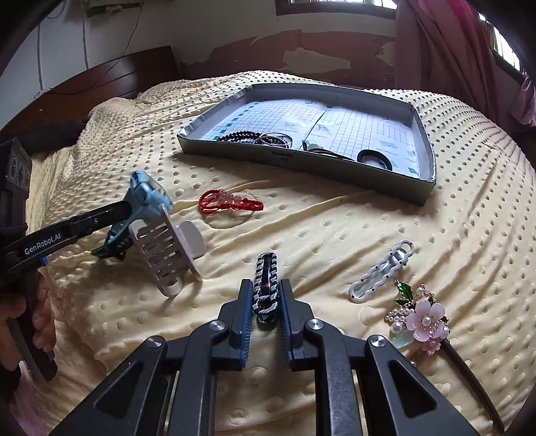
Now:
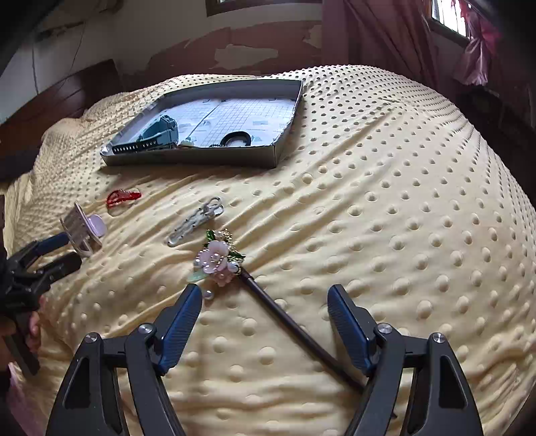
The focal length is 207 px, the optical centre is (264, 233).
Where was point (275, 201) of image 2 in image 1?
[451, 254]
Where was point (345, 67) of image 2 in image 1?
[439, 97]
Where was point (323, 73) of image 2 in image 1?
[425, 100]
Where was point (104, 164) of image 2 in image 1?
[179, 150]
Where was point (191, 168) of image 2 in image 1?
[329, 184]
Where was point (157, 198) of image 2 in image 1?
[297, 218]
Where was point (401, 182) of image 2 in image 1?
[523, 247]
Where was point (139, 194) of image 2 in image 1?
[258, 203]
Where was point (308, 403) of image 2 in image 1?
out of view
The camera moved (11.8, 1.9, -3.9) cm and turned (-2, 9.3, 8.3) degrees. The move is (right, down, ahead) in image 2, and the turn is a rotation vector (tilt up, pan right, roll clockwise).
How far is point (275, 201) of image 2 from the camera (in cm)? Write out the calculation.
In image 1: (451, 254)
Lens distortion: too large to triangulate
Depth by eye ≈ 17.3 cm
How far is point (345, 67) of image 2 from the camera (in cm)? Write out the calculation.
In image 1: (439, 97)
Lens distortion: too large to triangulate
Depth by eye ≈ 35.0 cm
